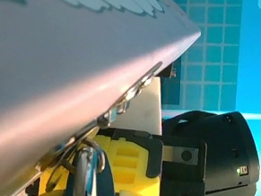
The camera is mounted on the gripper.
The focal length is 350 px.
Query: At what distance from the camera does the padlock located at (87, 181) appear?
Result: 0.078 m.
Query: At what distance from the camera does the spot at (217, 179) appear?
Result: 0.270 m.
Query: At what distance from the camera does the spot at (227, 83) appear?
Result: 0.715 m.
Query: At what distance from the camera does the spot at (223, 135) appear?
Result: 0.275 m.
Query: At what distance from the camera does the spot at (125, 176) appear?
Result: 0.143 m.
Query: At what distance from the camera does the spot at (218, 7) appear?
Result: 0.693 m.
